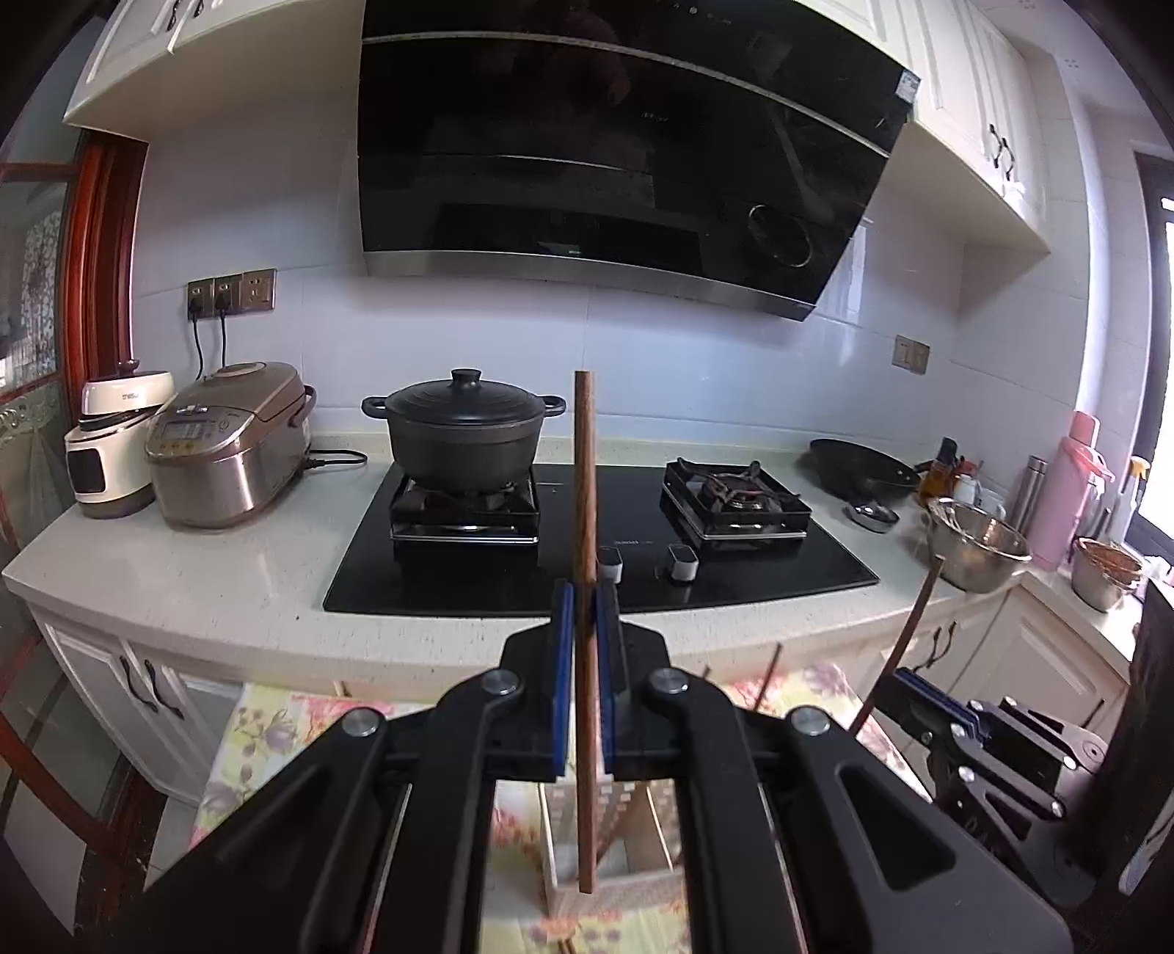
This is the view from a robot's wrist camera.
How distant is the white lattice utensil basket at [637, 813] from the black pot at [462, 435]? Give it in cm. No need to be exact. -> 46 cm
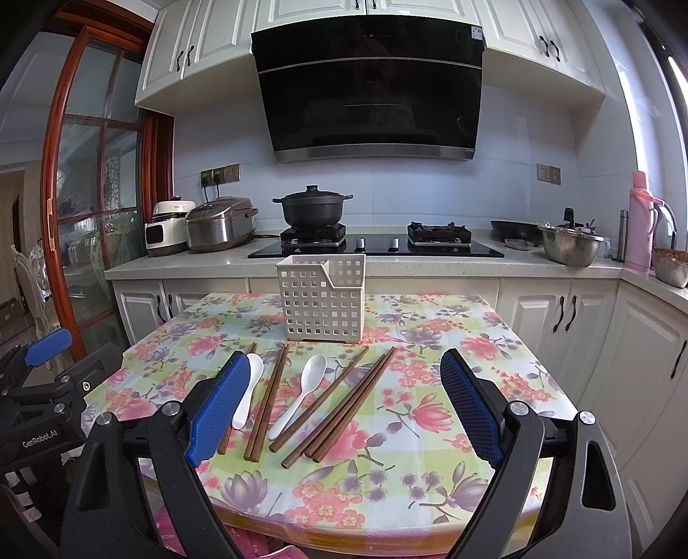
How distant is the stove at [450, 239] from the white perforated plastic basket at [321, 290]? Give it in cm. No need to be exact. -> 60 cm
